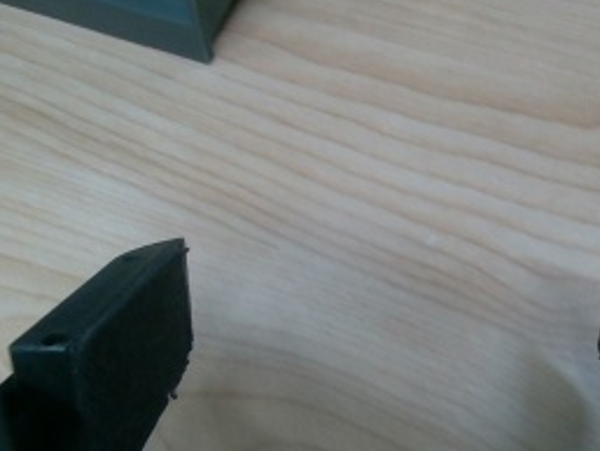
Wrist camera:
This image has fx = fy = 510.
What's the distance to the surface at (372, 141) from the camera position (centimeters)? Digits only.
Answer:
15
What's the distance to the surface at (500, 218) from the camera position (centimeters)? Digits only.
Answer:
13
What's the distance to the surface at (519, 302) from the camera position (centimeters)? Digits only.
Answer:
11
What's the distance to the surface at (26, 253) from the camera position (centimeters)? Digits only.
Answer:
13
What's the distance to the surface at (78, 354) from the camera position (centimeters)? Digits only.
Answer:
6
